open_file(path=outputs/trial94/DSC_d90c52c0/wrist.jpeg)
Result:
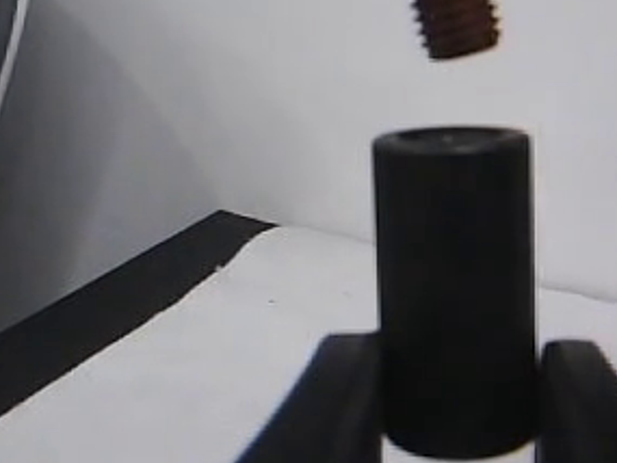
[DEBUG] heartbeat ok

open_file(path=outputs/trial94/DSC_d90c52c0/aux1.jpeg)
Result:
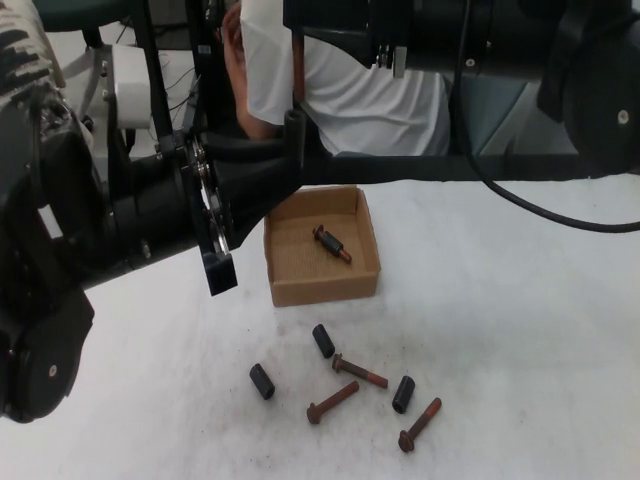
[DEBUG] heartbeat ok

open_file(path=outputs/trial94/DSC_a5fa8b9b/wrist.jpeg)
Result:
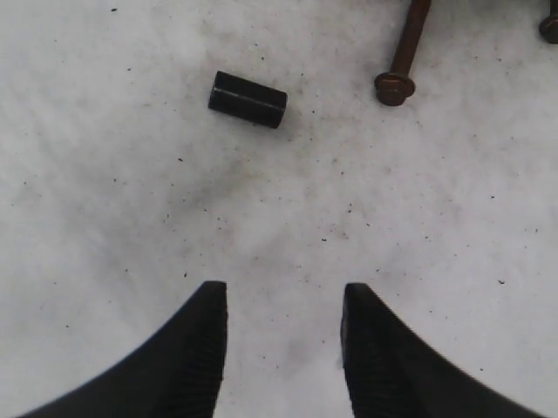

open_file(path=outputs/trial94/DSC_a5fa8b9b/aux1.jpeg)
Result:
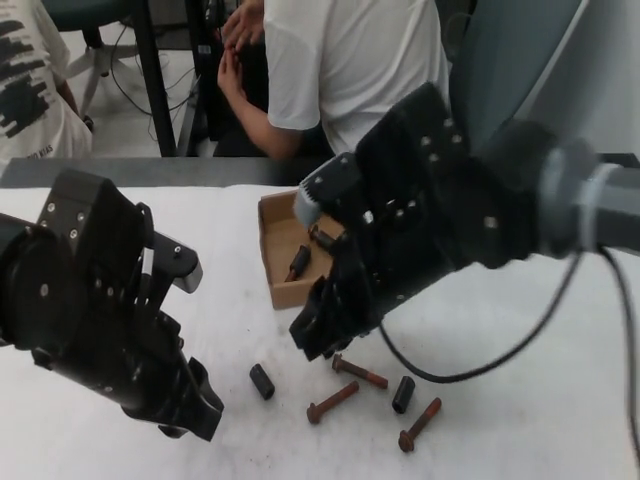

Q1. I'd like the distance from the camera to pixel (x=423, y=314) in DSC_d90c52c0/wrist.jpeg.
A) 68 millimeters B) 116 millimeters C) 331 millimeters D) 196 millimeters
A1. B

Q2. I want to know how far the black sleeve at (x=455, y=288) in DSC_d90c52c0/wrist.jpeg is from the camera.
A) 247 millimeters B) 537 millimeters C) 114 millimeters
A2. C

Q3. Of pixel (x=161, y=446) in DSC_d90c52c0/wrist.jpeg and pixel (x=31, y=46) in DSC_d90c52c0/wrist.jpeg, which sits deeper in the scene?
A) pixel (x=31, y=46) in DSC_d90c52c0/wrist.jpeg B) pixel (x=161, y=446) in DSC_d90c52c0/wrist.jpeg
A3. A

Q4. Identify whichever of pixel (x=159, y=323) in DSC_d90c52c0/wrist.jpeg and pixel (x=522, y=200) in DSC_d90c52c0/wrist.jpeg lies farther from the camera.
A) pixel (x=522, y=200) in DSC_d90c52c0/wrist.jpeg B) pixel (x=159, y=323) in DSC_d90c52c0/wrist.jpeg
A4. B

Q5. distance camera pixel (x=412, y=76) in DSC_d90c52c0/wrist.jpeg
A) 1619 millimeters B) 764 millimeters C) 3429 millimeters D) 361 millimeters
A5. B

